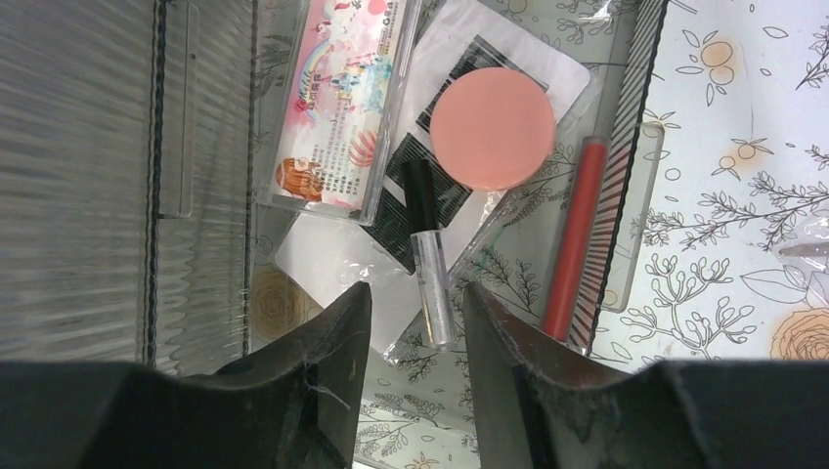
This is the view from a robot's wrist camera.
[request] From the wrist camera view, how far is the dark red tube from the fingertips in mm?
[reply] 82 millimeters
